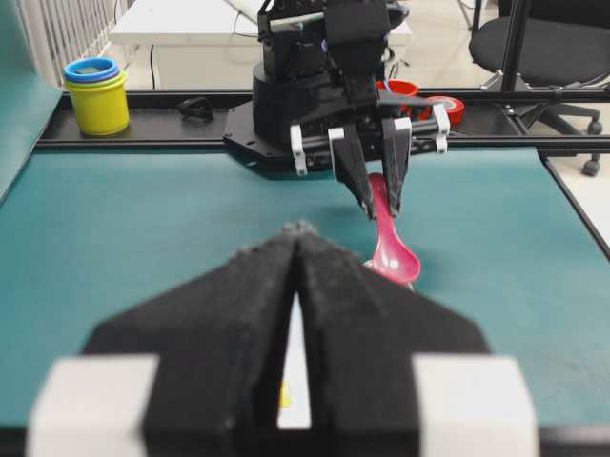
Looking at this photo, what's the depth of point x=546, y=14?
A: 861.0 centimeters
B: 529.5 centimeters
C: 200.3 centimeters
D: 325.6 centimeters
C

Which has the lower depth value, point x=356, y=315 or point x=380, y=66?
A: point x=356, y=315
B: point x=380, y=66
A

Which sits closer to the camera, point x=519, y=298 or point x=185, y=137, in this frame?
A: point x=519, y=298
B: point x=185, y=137
A

How much further from the lens than point x=350, y=395 is point x=251, y=165?
A: 7.5 centimeters
B: 32.0 centimeters
C: 66.0 centimeters
D: 15.5 centimeters
C

how far between point x=350, y=395 and point x=356, y=315
(Unit: centimetres)
1.5 centimeters.

